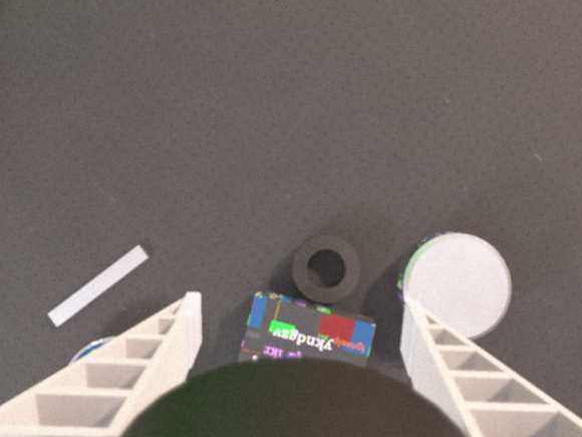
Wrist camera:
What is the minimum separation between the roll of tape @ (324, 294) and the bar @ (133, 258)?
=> 12.2 cm
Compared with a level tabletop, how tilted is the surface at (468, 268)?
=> 0°
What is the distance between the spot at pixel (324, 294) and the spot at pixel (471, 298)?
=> 11.4 cm
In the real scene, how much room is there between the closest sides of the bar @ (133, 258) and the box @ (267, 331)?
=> 9.6 cm
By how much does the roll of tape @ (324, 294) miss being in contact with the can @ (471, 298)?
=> 3.3 cm
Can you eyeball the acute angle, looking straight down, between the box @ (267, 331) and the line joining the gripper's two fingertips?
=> 12°
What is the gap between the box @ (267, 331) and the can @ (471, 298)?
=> 2.8 cm
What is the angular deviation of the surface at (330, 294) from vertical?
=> 90°
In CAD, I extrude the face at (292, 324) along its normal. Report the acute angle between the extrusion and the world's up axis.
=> 0°
